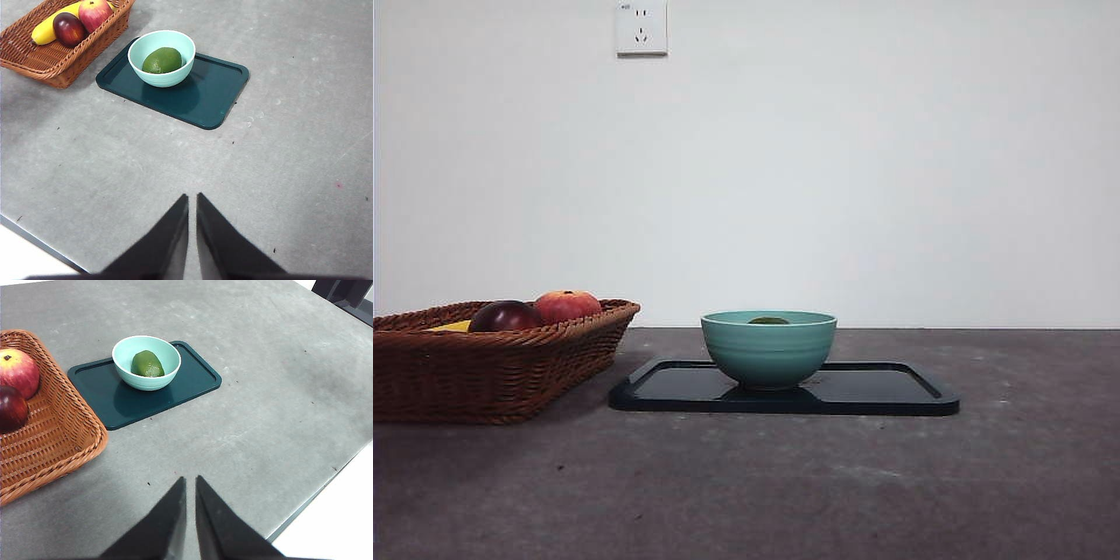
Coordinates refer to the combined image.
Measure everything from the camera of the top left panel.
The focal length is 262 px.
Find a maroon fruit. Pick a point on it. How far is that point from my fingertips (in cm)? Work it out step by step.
Where the fingertips would meet: pixel (193, 202), depth ~ 12.3 cm
Maroon fruit: pixel (68, 28), depth ~ 52.3 cm
Forward = object depth - fingertip depth = 52.3 - 12.3 = 40.0 cm
Right of the fingertips ~ -24.5 cm
Down from the fingertips ~ -24.9 cm
Distance = sqrt(forward**2 + right**2 + down**2) = sqrt(40.0**2 + (-24.5)**2 + (-24.9)**2) = 53.1 cm
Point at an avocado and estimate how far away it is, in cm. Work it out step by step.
Position in the image: (163, 60)
Opposite edges: (143, 61), (181, 58)
Size in the image = sqrt((181 - 143)**2 + (61 - 58)**2) = 38 px
Physical size ~ 6.7 cm
Depth = focal length * physical size / size in the image = 262 * 6.7 / 38 = 46.2 cm
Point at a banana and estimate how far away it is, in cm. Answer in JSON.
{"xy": [48, 28], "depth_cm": 54.6}
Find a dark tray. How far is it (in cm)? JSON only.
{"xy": [216, 93], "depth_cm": 48.0}
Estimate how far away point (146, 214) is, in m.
0.364
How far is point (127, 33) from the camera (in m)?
0.602
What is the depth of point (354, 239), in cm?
33.1
